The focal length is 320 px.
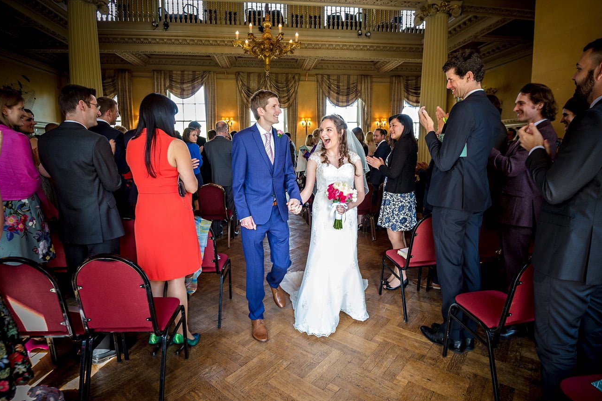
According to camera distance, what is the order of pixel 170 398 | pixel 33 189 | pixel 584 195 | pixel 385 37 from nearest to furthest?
pixel 584 195, pixel 170 398, pixel 33 189, pixel 385 37

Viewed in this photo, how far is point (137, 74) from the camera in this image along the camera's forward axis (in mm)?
12686

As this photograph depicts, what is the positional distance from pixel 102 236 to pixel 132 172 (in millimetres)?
548

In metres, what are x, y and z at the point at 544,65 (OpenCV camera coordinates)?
(3.54, -1.97, 4.68)

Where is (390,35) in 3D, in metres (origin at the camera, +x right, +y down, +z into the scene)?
(3.02, -5.57, 10.91)

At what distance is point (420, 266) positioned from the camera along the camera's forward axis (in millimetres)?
2855

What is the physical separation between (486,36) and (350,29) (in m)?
4.21

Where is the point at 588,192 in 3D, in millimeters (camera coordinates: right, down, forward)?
(1246, -34, 1392)

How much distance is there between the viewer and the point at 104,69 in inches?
487

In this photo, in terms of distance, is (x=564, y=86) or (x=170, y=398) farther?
(x=564, y=86)

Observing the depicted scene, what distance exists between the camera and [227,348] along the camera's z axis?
2458 mm

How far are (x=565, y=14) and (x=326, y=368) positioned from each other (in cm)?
548

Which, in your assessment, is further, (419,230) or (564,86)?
(564,86)

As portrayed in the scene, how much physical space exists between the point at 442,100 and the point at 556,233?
6833 millimetres

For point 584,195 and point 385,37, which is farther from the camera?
point 385,37

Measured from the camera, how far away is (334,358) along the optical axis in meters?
2.32

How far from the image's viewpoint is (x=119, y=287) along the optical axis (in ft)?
5.59

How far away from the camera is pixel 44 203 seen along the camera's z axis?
2734 mm

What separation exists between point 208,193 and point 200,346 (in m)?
2.50

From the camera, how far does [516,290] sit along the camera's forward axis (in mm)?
1738

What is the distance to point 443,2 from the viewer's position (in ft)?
23.8

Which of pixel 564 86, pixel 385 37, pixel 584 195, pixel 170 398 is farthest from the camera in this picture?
pixel 385 37

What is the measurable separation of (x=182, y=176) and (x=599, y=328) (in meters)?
2.58
